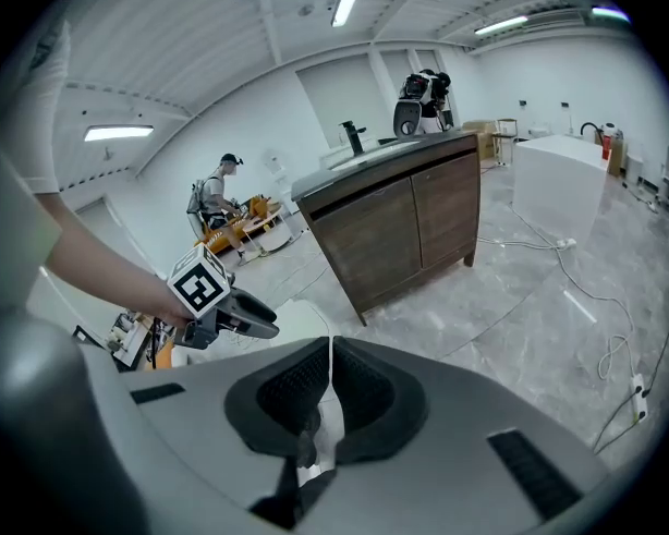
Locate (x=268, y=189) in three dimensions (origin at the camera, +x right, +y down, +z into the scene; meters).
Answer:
(-1.313, -1.549, 2.954)

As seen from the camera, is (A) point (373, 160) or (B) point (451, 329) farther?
(B) point (451, 329)

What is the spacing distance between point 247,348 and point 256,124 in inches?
137.21

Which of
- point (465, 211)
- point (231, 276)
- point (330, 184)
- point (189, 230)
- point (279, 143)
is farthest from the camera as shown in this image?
point (189, 230)

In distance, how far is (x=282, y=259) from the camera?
1.826 m

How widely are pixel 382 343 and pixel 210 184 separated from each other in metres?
2.300

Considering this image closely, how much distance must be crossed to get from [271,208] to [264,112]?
2.096 metres

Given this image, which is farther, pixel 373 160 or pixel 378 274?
pixel 378 274

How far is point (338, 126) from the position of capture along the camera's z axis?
2.585m

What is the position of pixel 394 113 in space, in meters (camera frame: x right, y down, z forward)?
(0.642, -1.609, 1.282)

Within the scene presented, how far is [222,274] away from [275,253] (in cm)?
193.9

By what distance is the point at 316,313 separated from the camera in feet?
1.902

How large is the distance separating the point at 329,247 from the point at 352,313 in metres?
0.562

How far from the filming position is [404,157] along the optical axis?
0.438 m

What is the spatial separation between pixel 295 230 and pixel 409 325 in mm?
1998

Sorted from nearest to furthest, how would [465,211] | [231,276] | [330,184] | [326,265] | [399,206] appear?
[231,276], [330,184], [399,206], [465,211], [326,265]

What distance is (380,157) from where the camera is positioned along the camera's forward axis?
1.505 ft

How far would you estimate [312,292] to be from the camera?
1.256 meters

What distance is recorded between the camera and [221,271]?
21.6cm

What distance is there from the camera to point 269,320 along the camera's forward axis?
325mm

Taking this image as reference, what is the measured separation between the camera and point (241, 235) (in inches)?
107.13

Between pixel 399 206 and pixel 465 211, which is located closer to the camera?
pixel 399 206

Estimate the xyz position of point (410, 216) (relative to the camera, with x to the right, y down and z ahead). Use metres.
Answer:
(0.284, -0.190, 0.570)
